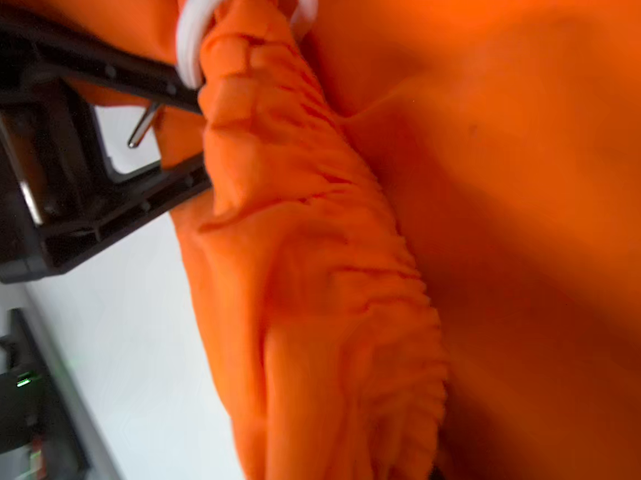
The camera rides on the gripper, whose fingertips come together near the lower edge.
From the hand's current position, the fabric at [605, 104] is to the right.
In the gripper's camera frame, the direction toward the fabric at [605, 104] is up.
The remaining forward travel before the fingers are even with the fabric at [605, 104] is 1.7 cm.
